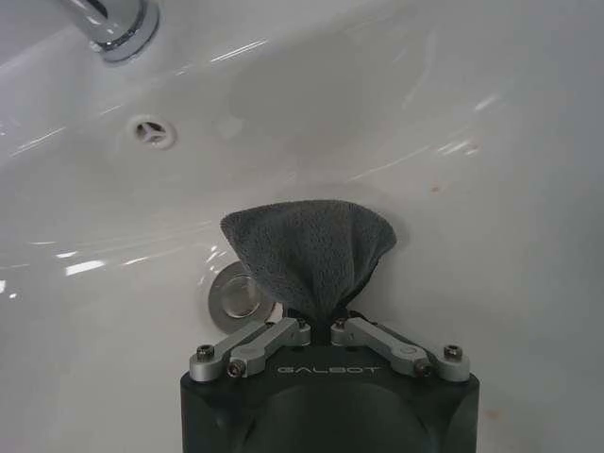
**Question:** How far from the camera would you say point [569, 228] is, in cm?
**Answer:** 19.5 cm

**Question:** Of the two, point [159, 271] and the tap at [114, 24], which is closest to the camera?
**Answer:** the tap at [114, 24]

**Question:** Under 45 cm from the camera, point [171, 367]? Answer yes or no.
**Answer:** yes

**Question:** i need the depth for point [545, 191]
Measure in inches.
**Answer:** 7.9 in

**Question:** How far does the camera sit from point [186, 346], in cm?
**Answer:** 29.4 cm

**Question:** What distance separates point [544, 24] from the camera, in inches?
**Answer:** 6.5 in

